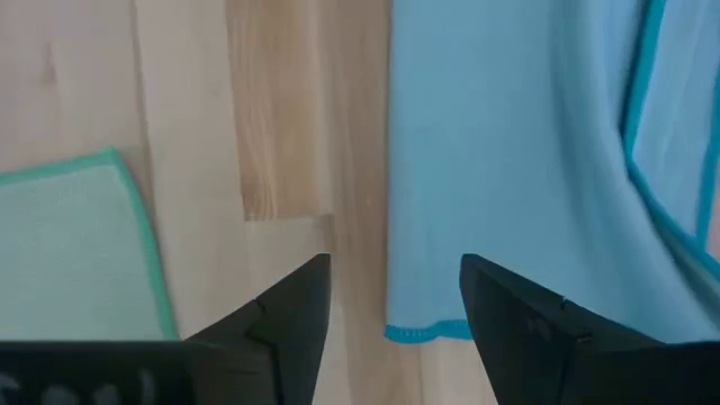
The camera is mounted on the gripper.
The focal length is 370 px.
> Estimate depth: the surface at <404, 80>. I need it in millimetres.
171
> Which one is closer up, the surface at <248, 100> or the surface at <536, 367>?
surface at <536, 367>
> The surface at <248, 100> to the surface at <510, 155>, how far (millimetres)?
127
